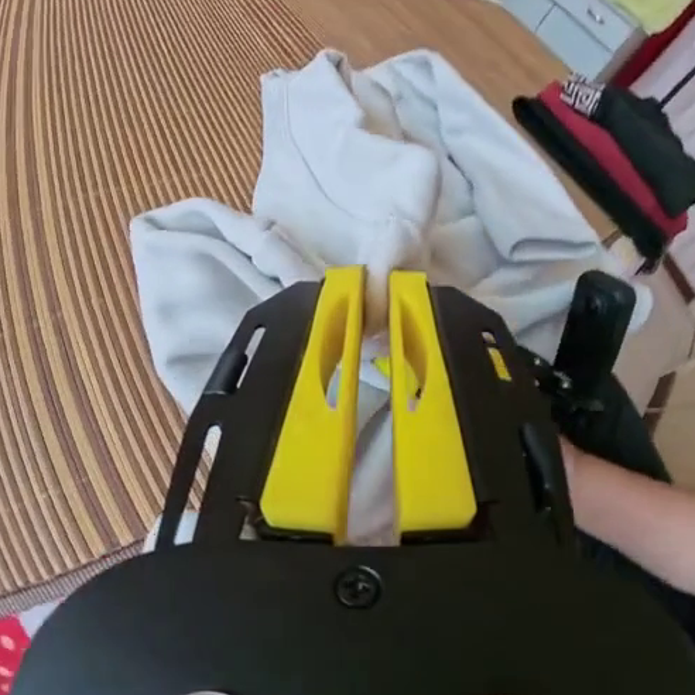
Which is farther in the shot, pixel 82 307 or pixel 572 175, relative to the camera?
pixel 572 175

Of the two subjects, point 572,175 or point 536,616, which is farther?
point 572,175

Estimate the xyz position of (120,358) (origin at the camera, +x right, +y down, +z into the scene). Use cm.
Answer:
(-14.2, 1.1, 23.0)

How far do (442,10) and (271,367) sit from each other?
3.335 ft

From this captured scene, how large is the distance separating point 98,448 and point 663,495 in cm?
40.1

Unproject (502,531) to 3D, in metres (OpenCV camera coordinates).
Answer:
(0.026, 0.033, 0.063)

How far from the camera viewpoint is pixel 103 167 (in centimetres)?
26.5

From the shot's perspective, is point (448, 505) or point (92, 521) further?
point (92, 521)

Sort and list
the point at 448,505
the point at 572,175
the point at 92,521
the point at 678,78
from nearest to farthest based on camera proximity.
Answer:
the point at 448,505, the point at 92,521, the point at 572,175, the point at 678,78

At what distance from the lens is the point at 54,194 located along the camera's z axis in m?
0.241

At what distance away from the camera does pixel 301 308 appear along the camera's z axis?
106 mm

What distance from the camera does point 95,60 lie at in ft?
0.964

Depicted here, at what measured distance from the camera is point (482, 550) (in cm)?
5.6

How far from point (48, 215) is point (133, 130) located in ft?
0.366

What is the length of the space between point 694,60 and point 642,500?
8.258 feet

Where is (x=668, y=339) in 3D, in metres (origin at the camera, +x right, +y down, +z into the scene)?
(1.720, 0.028, 1.721)

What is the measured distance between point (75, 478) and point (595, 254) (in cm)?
42.4

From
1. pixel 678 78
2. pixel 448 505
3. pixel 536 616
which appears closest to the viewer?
pixel 536 616

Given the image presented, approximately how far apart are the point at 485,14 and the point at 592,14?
1.156 meters

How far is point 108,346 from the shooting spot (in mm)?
227

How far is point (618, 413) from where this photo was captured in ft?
1.282

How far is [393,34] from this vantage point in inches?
21.18

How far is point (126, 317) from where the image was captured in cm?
23.9
